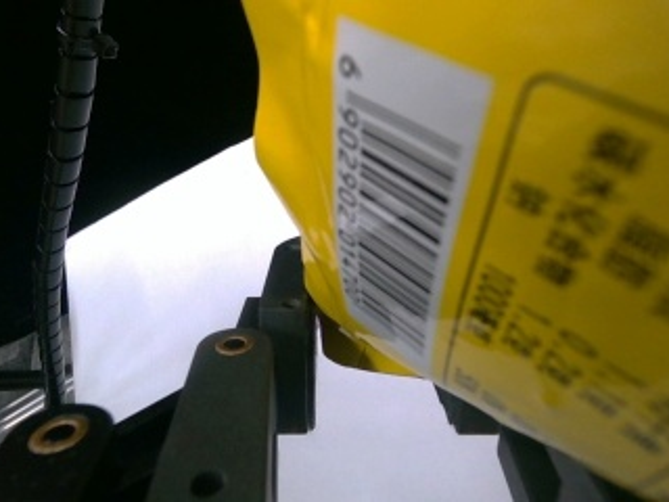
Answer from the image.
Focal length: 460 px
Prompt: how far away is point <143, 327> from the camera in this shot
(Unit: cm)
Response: 30.8

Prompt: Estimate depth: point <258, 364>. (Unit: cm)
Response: 7.0

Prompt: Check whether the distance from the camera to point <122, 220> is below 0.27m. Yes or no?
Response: no

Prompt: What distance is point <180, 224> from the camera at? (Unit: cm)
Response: 37.9

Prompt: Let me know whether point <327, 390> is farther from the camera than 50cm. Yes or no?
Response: no

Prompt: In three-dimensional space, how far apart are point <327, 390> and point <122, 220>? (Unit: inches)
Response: 11.0

